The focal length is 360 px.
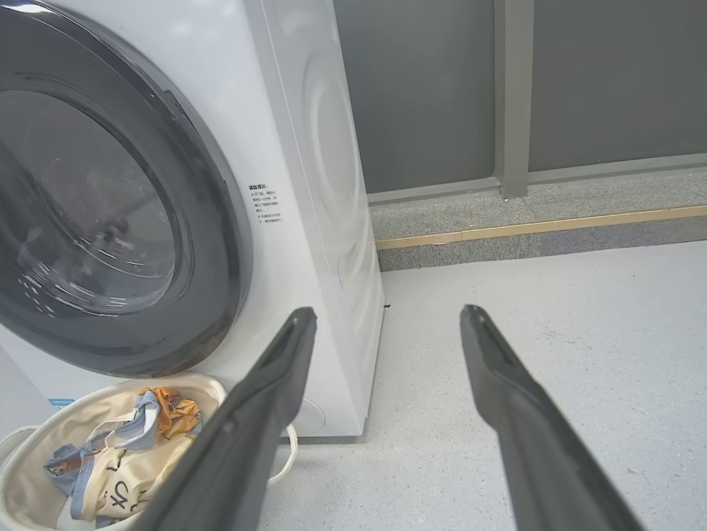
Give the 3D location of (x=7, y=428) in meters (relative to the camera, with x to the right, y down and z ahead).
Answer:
(-0.831, 0.393, 0.917)

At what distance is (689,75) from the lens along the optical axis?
1007 millimetres

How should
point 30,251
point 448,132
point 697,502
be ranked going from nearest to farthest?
point 697,502, point 30,251, point 448,132

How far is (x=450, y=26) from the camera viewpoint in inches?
42.91

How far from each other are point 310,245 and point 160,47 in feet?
0.845

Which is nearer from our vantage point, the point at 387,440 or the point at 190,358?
the point at 190,358

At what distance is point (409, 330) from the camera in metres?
0.909

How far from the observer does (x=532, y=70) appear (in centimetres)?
109.0

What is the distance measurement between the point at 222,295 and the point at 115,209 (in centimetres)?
19.5

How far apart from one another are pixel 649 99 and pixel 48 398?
174.9cm

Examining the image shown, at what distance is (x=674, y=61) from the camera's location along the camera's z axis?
0.999 metres

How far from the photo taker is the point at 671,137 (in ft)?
3.614

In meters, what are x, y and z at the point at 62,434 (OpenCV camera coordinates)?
(-0.442, 0.256, 0.580)

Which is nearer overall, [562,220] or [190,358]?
[190,358]

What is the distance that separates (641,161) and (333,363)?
1288 millimetres

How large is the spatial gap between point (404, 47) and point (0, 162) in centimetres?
105.1

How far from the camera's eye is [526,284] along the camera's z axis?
96.9 centimetres

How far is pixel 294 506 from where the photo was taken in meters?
0.583

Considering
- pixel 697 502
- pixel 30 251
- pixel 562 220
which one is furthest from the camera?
pixel 562 220

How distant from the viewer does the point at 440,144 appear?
126.5cm

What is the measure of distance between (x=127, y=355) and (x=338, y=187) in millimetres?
407

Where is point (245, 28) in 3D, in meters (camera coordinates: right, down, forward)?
(-0.105, -0.232, 0.362)

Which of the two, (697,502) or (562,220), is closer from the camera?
(697,502)
